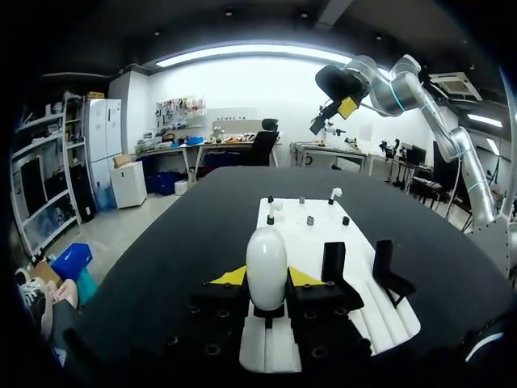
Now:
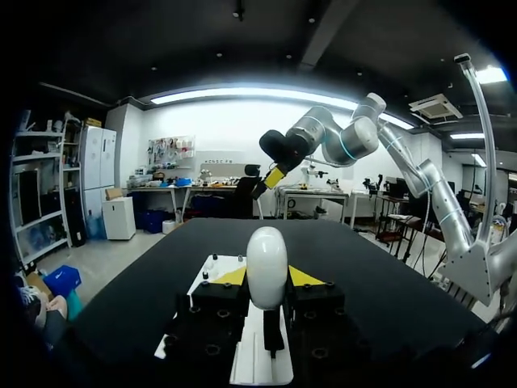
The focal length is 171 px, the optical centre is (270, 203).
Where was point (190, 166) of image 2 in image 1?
[201, 124]
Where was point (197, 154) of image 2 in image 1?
[208, 112]
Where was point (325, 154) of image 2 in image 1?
[373, 101]
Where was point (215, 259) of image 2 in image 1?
[270, 203]
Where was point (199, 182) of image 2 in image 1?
[211, 140]
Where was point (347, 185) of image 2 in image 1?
[365, 146]
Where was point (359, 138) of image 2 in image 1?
[411, 90]
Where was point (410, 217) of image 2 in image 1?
[433, 183]
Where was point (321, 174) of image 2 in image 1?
[339, 132]
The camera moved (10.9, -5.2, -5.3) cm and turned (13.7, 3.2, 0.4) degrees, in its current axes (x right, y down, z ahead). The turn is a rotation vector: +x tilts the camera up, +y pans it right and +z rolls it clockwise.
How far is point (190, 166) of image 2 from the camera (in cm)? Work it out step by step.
Same point in image 1: (201, 124)
Lens distortion: too large to triangulate
Depth by eye ≈ 297.2 cm
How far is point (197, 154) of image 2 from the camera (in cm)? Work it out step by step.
Same point in image 1: (208, 112)
Lens distortion: too large to triangulate
Depth by eye ≈ 295.9 cm
